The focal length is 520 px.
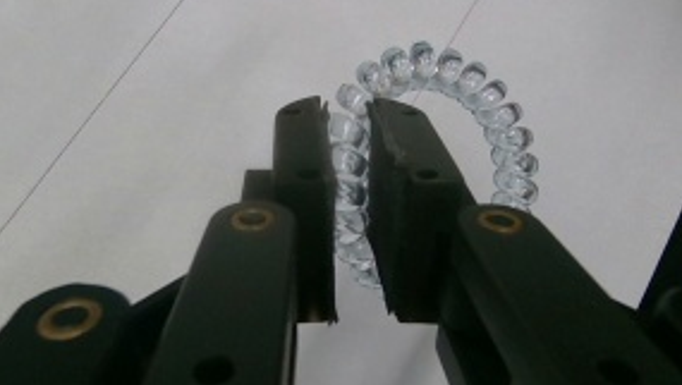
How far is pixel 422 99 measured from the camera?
0.197 metres

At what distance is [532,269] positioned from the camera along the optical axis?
2.78 inches

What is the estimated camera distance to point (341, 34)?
0.196 m

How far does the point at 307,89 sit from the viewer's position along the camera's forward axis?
0.621ft

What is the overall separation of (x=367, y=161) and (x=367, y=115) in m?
0.011

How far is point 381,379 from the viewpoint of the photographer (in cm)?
17.5

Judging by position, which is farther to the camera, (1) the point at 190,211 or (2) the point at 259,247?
(1) the point at 190,211

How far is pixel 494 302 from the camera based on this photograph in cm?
6.8

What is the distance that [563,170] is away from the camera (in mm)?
202

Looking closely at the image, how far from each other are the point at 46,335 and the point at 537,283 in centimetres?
6.0

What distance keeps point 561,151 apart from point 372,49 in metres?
0.082

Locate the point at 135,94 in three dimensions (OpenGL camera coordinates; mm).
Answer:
(-72, 34, -177)

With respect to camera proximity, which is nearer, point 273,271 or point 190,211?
point 273,271

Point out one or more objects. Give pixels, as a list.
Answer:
- clear spiral coil ring [472,87]

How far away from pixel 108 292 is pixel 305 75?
13.6 cm

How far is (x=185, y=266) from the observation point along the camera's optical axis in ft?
0.557

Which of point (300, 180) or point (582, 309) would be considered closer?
point (582, 309)

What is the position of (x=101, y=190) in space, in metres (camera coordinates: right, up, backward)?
(-0.080, 0.001, -0.169)
